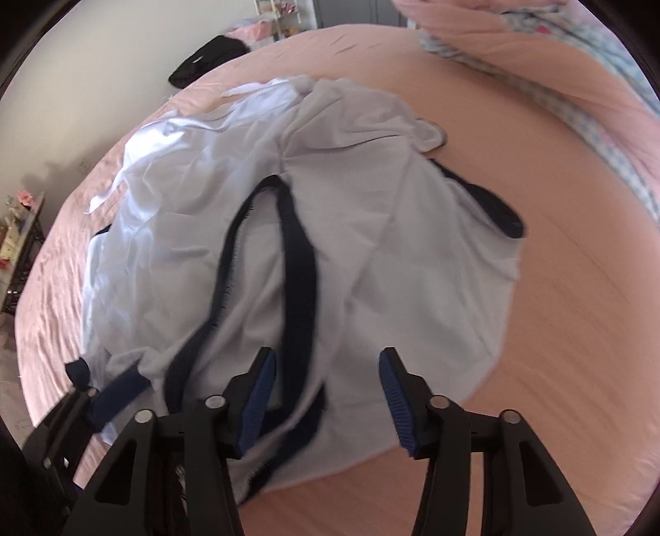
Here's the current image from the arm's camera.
Depth check: is the point at column 241, row 394 in front of the point at column 197, row 380 from the camera's point of view?
(A) Yes (B) No
Answer:
(A) Yes
How much distance separates the camera from the point at column 197, row 374?
(A) 0.061 m (B) 0.108 m
Answer:
(B) 0.108 m
How far off is the point at column 291, row 69 from whoever took this picture?
(A) 0.627 m (B) 1.331 m (C) 0.295 m (D) 2.828 m
Answer:
(C) 0.295 m
From the camera's point of view, is the point at column 476, row 99 or the point at column 471, row 132 farther away?
(A) the point at column 471, row 132 (B) the point at column 476, row 99
Answer:
(B) the point at column 476, row 99
what is distance of the point at column 395, row 452 to the camera
(A) 0.099 m (B) 0.175 m (C) 0.309 m
Answer:
(A) 0.099 m
